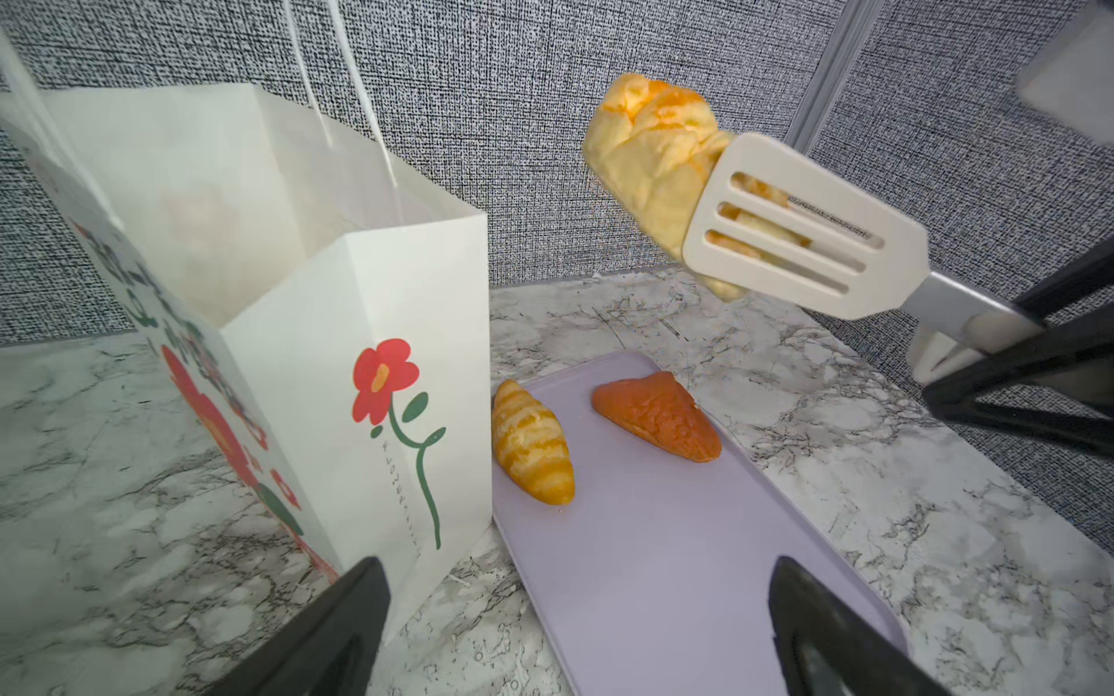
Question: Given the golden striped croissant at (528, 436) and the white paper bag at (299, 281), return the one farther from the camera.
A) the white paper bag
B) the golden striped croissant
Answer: B

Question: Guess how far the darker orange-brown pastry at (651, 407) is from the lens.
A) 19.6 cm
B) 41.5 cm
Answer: B

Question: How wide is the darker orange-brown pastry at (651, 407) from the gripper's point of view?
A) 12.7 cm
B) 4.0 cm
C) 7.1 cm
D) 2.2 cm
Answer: C

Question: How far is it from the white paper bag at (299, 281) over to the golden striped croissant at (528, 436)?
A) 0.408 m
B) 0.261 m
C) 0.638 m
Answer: B

